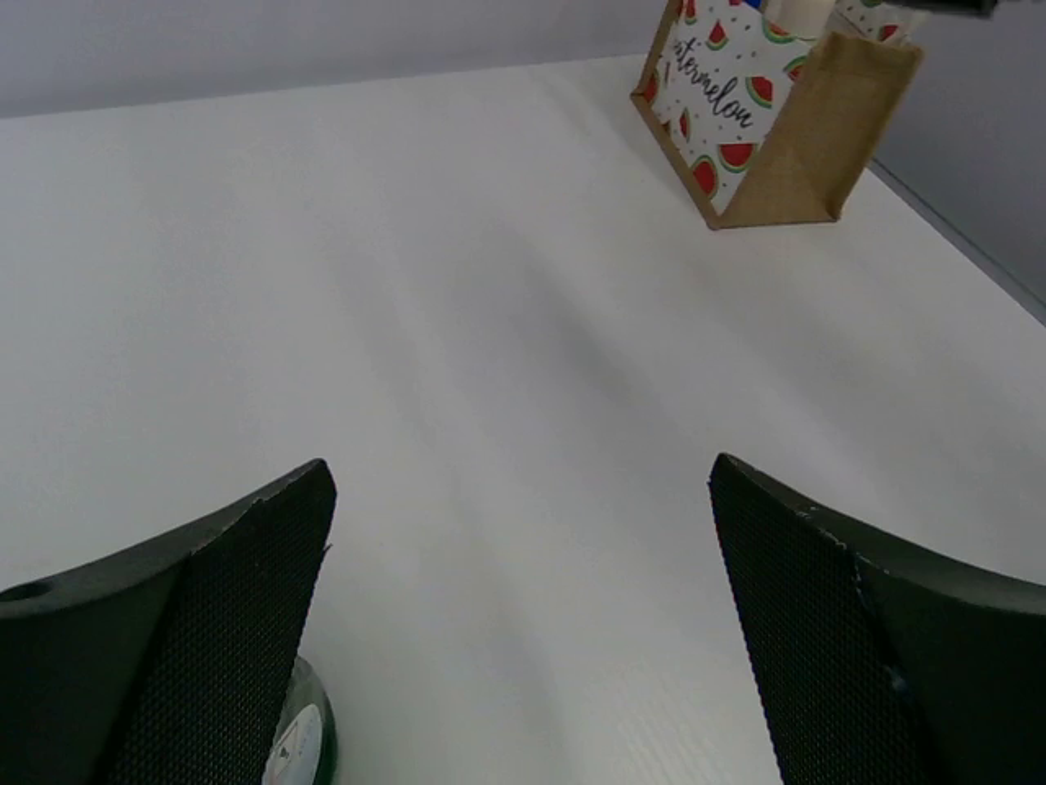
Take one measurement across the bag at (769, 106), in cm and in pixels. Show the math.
Physical size ≈ 14.7 cm
Edge pixels: (738, 226), (788, 35)
Size in pixels = sqrt((788 - 738)^2 + (226 - 35)^2) = 197 px
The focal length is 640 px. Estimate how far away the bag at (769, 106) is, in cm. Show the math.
Distance = focal length * physical size / size in pixels = 640 * 14.7 / 197 = 47.8 cm
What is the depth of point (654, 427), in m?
0.423
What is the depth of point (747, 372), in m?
0.464
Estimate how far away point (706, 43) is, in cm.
55.2
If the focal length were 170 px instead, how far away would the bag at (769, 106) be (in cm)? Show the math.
Distance = focal length * physical size / size in pixels = 170 * 14.7 / 197 = 12.7 cm
